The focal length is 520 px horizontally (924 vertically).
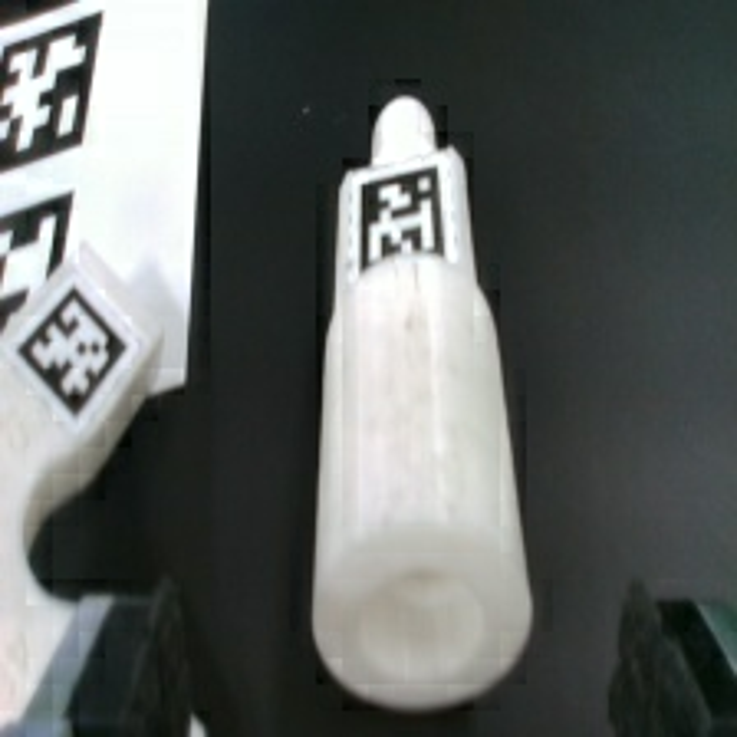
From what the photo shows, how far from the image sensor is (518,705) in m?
0.120

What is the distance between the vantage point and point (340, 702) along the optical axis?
0.127 meters

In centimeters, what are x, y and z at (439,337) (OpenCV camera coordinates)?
(1.3, -0.3, 10.4)

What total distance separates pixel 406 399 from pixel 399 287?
1.5 centimetres

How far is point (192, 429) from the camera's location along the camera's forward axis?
158mm

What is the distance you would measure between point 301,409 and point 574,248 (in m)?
0.086

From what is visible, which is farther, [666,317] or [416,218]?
[666,317]

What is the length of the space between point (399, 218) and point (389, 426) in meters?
0.034

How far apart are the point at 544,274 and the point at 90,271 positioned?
13.6 cm

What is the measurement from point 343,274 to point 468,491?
4.3cm

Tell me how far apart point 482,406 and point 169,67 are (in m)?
0.169

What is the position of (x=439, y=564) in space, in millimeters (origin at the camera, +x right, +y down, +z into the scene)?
(12, 21, 94)

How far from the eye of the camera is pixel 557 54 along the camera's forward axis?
183 mm

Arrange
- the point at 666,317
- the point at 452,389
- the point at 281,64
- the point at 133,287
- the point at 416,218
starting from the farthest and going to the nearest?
1. the point at 281,64
2. the point at 133,287
3. the point at 666,317
4. the point at 416,218
5. the point at 452,389

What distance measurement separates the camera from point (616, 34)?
18.1 cm

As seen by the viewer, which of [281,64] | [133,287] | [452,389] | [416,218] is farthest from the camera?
[281,64]

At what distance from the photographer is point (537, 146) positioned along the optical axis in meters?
0.171

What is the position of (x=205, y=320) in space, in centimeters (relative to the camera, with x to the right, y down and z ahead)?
(-5.5, -0.8, 17.0)

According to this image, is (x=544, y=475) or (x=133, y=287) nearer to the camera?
(x=544, y=475)

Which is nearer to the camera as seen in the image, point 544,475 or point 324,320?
point 544,475

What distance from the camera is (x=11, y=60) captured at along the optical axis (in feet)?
0.758

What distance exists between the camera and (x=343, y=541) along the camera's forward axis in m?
0.097

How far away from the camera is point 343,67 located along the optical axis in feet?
0.647
